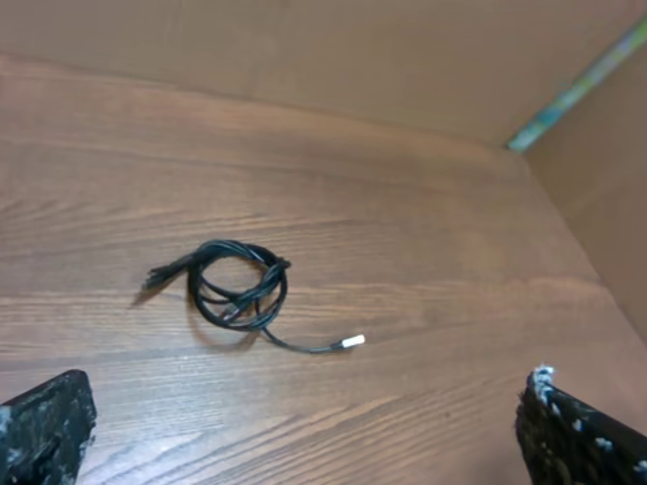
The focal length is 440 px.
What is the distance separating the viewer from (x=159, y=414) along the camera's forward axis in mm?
431

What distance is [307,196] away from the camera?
2.310ft

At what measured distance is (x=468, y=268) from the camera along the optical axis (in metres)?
0.782

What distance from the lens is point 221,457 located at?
1.429 ft

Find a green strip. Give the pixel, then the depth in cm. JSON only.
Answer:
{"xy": [592, 74], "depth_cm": 98.9}

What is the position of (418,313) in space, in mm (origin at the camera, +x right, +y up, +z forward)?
(143, -107, 668)

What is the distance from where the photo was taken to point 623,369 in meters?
0.821

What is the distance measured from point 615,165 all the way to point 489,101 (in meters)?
0.302

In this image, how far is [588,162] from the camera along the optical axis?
1011 millimetres

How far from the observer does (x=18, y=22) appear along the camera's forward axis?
568 mm

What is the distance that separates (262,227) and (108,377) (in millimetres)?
282

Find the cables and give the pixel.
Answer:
(237, 286)

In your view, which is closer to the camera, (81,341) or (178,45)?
(81,341)

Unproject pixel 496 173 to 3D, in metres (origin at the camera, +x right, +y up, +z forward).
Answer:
(0.402, 0.162, 1.030)

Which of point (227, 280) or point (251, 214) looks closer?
point (227, 280)

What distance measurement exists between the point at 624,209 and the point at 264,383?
2.835 ft

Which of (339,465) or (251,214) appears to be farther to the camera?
(251,214)

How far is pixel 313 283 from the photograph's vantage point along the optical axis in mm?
610

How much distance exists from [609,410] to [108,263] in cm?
80.6
